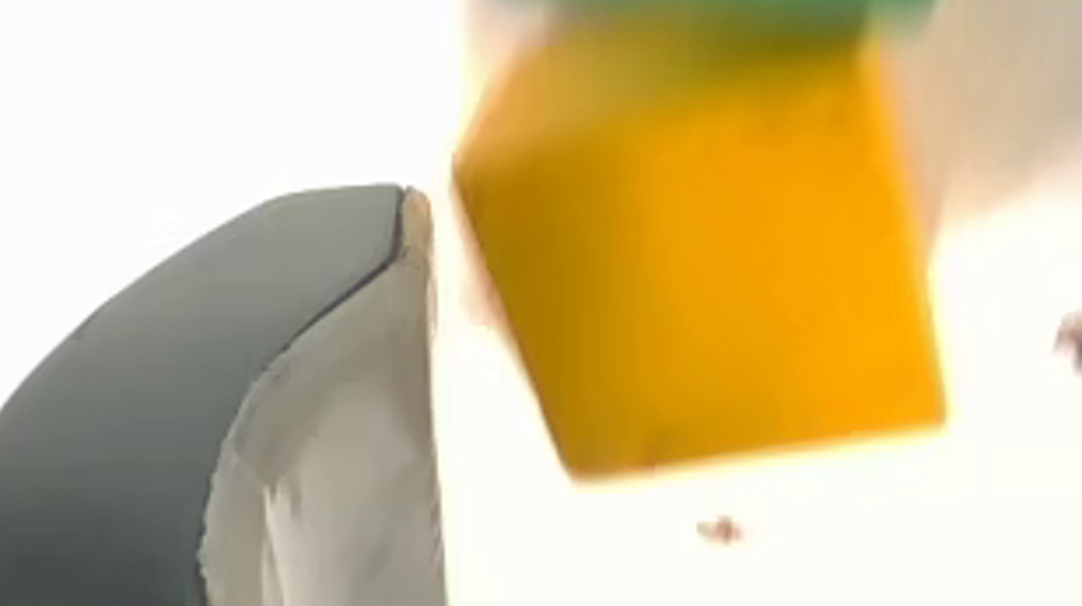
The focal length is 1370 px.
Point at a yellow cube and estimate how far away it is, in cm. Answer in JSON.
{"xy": [677, 183], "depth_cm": 12.4}
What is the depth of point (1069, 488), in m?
0.175
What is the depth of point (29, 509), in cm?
8.1
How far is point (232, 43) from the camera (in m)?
0.174
